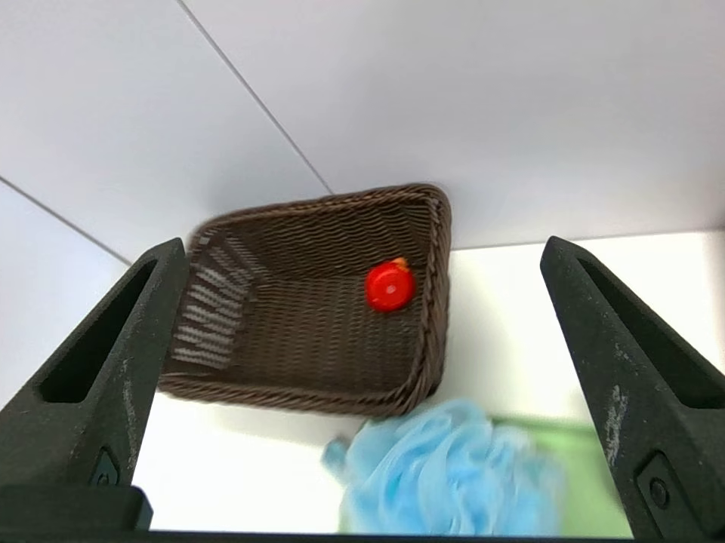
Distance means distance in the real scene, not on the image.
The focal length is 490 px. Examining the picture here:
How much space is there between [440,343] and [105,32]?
347mm

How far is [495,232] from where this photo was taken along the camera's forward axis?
479 millimetres

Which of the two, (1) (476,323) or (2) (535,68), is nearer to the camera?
(2) (535,68)

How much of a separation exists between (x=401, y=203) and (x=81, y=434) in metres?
0.39

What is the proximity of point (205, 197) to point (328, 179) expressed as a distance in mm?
144

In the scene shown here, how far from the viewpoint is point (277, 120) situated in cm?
39.0

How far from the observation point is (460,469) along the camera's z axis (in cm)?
29.7

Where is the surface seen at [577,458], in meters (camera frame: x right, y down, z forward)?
(0.157, 0.138, 0.374)

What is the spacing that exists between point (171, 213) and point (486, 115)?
0.36m

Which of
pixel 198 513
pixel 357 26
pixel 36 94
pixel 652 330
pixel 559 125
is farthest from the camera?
pixel 198 513

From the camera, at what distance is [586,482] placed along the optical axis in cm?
36.3

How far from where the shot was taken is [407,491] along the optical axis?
297mm

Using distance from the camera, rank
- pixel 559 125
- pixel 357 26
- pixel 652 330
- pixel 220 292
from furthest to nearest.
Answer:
pixel 220 292 > pixel 559 125 > pixel 357 26 > pixel 652 330

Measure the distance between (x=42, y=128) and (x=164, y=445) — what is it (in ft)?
1.21

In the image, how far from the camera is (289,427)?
50.0cm

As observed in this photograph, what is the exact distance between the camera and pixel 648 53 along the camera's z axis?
0.964 feet

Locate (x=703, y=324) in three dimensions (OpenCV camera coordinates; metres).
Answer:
(0.260, 0.041, 0.399)

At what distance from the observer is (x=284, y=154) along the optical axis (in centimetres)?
42.8

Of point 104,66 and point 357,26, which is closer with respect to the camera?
point 357,26

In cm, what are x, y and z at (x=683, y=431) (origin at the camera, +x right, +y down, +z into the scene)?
(4.8, 2.4, 7.8)

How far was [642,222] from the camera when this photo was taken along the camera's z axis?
425 millimetres

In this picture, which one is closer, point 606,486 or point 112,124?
point 606,486

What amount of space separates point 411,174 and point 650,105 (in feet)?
0.56
